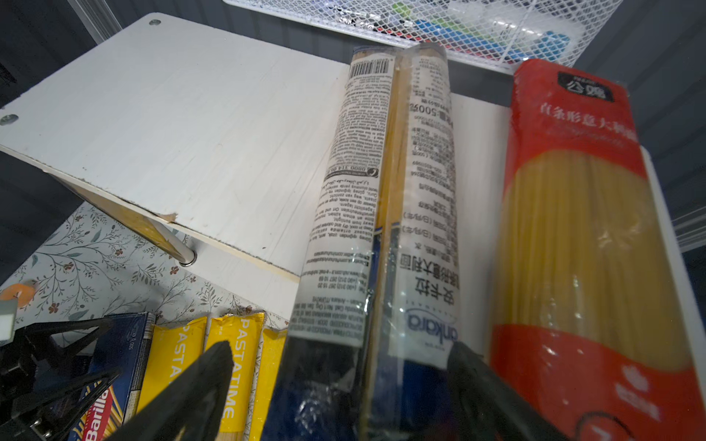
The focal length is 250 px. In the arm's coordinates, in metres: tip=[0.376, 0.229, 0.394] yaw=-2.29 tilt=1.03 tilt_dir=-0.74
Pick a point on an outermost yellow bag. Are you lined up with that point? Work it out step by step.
Outermost yellow bag: at (273, 339)
Going straight down, the gripper lands at: (337, 357)
Offset right in the image: about -0.100 m
Offset up in the image: about 0.053 m
Image right, in the arm's axes = (cos(yaw), sin(yaw)) = (cos(-2.29), sin(-2.29)) = (-0.659, -0.752)
Image up, in the arm's axes = (-sin(yaw), cos(yaw)) = (0.752, -0.659)
Move = offset right * image right + offset up * image up = -0.100 * (-0.659, -0.752) + 0.053 * (0.752, -0.659) = (0.106, 0.040) m
Goal = tip + move = (0.376, 0.229) + (0.106, 0.040) = (0.482, 0.269) m
Distance to move = sqrt(0.106^2 + 0.040^2) = 0.113 m
Lined up (within 0.02 m)? 0.113 >= 0.02, so no
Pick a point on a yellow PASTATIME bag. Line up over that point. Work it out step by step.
Yellow PASTATIME bag: at (177, 345)
Going straight down, the gripper lands at: (337, 357)
Offset right in the image: about -0.254 m
Offset up in the image: about 0.044 m
Image right, in the arm's axes = (cos(yaw), sin(yaw)) = (cos(-2.29), sin(-2.29)) = (-0.659, -0.752)
Image up, in the arm's axes = (-sin(yaw), cos(yaw)) = (0.752, -0.659)
Move = offset right * image right + offset up * image up = -0.254 * (-0.659, -0.752) + 0.044 * (0.752, -0.659) = (0.200, 0.162) m
Goal = tip + move = (0.376, 0.229) + (0.200, 0.162) = (0.576, 0.391) m
Distance to move = sqrt(0.200^2 + 0.162^2) = 0.257 m
Lined up before the move (within 0.02 m)? 0.257 >= 0.02, so no
